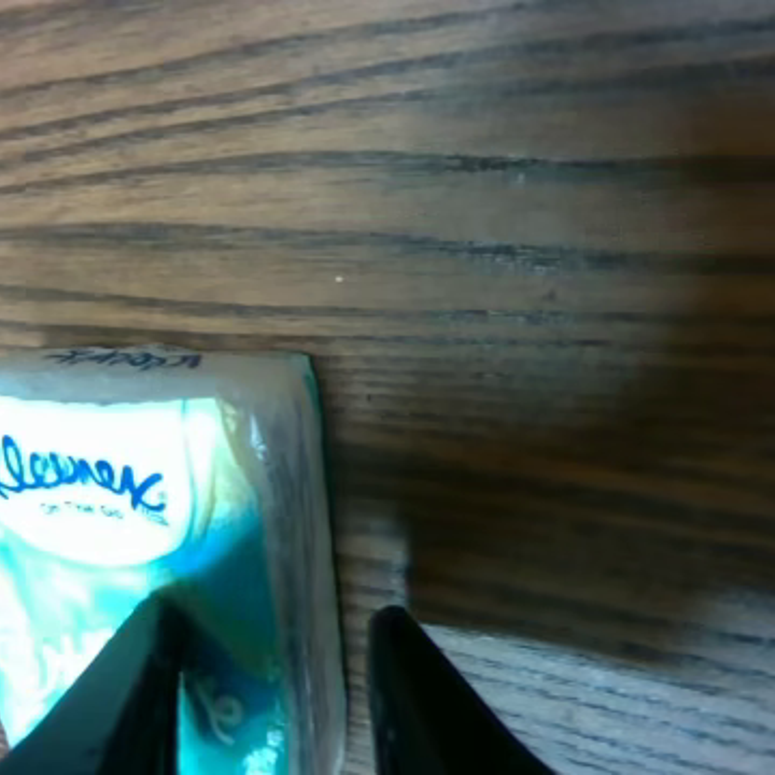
The Kleenex pack @ (x=119, y=541) right of the gripper?
no
The Kleenex pack @ (x=119, y=541): how far above or below the gripper axis, as the wrist camera sees it (cm)?
1.6 centimeters up.
